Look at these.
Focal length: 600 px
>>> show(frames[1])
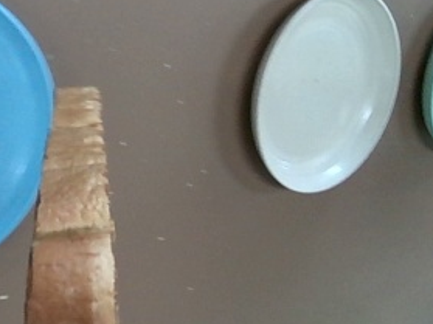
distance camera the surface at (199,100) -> 0.514 meters
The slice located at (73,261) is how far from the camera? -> 0.119 meters
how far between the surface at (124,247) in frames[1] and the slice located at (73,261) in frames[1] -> 0.395 meters
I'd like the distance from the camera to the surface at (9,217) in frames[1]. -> 0.398 meters
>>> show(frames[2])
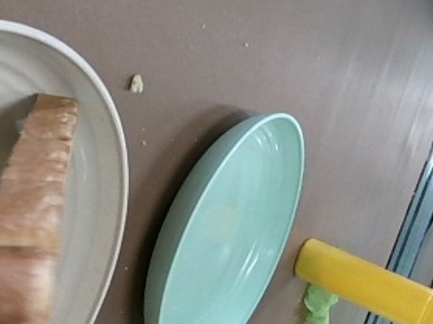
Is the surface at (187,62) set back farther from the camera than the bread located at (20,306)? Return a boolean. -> true
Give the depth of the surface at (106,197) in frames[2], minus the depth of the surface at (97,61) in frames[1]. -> -0.146 meters
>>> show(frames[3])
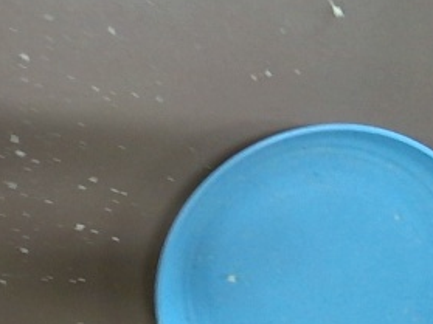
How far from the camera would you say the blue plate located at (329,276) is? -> 0.379 meters
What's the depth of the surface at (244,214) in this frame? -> 0.362 meters
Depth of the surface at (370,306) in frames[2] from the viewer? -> 0.706 meters
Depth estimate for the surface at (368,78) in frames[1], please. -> 0.646 meters
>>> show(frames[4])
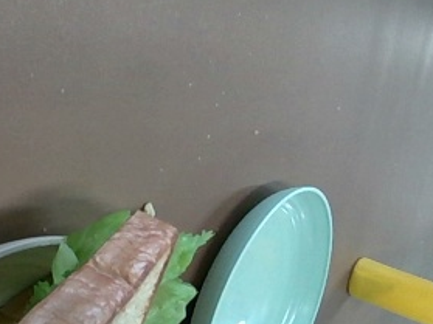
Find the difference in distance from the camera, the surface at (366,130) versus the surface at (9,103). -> 0.404 meters
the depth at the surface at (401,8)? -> 0.633 meters
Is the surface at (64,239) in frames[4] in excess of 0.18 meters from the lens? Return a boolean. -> true
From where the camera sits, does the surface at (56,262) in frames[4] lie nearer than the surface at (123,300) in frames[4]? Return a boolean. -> false
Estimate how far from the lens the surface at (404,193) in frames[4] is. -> 0.840 meters
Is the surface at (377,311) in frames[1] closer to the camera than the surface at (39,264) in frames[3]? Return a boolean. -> false
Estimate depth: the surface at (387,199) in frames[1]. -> 0.765 meters
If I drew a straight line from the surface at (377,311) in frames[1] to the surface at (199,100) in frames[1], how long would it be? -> 0.462 meters
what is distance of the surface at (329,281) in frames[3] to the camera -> 0.380 meters
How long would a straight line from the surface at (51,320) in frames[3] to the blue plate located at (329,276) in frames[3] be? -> 0.171 meters
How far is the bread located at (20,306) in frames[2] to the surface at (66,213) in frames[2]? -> 0.135 meters
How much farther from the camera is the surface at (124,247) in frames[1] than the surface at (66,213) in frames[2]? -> 0.242 meters
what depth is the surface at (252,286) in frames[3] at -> 0.373 meters
